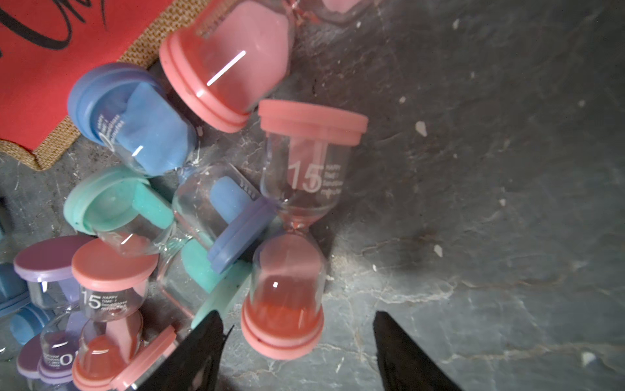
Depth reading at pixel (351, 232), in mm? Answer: 121 mm
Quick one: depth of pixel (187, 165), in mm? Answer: 132 mm
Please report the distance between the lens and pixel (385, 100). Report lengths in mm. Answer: 102 mm
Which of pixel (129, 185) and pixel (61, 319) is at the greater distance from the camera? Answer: pixel (61, 319)
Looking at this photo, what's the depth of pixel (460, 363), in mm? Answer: 121 mm
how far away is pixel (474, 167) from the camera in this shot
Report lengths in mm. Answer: 98 mm
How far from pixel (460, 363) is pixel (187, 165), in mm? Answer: 189 mm
